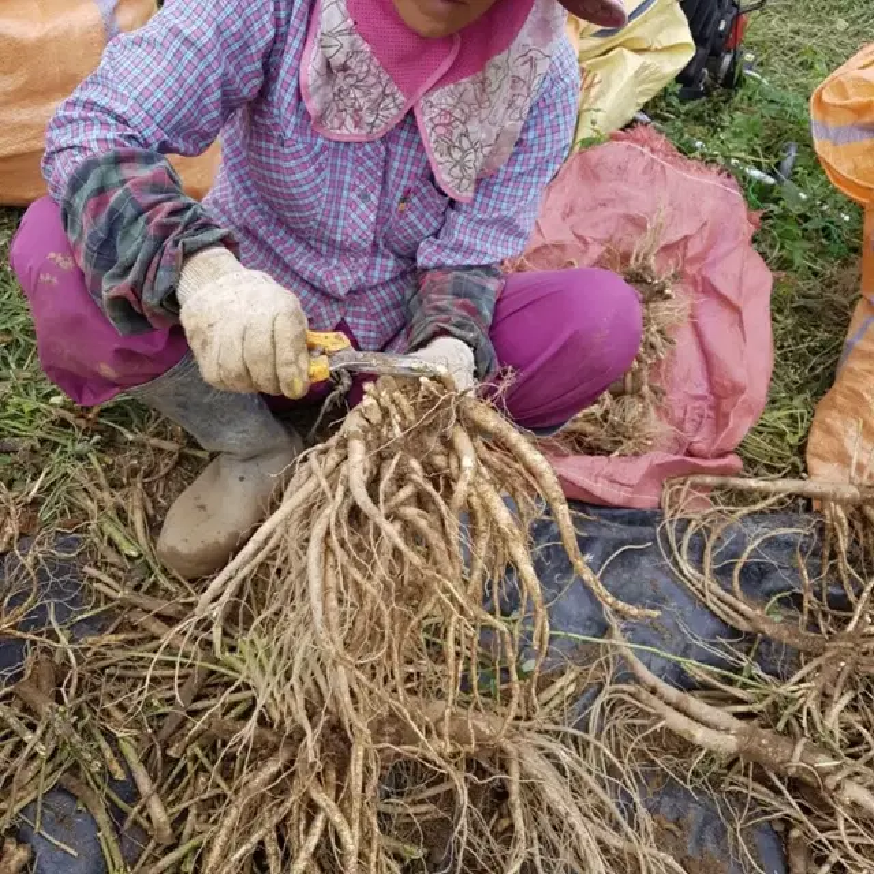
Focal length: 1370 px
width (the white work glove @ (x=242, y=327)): 0.11 m
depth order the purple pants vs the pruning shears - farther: the purple pants
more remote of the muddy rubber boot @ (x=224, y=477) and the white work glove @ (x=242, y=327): the muddy rubber boot
